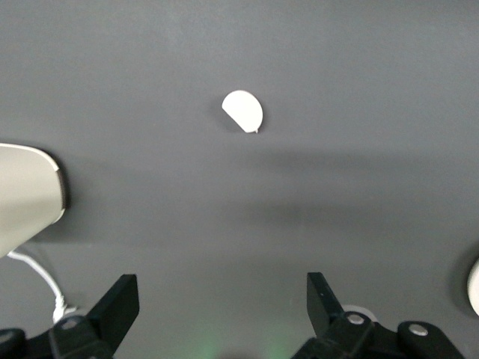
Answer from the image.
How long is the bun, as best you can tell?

6.7cm

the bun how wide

4.6cm

